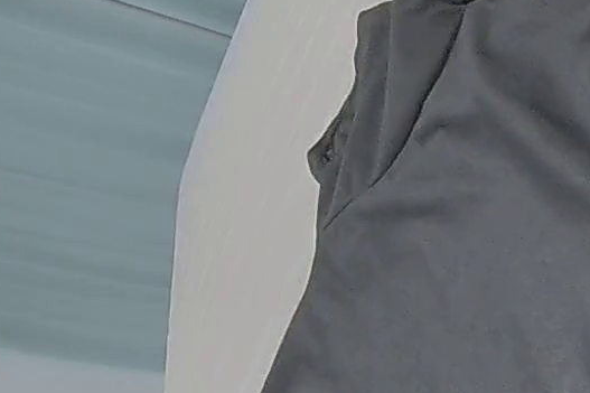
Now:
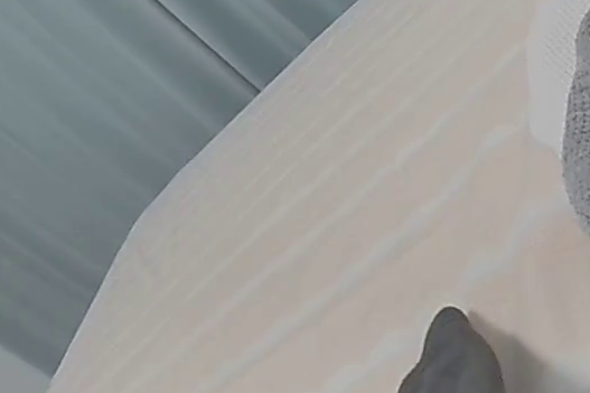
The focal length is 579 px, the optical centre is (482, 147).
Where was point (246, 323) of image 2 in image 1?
[289, 123]
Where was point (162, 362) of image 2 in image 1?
[247, 200]
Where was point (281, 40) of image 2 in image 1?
out of view
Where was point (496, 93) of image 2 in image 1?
out of view
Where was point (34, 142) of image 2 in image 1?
[68, 173]
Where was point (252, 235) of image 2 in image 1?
[273, 91]
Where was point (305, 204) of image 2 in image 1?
[298, 45]
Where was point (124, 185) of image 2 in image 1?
[158, 171]
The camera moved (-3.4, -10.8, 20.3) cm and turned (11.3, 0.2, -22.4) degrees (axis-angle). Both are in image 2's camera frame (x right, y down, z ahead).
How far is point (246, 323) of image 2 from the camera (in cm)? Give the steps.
In image 1: (289, 123)
Lens distortion: too large to triangulate
Depth ~ 37.4 cm
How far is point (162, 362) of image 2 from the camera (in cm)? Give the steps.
In image 1: (247, 200)
Lens distortion: too large to triangulate
Depth ~ 44.5 cm
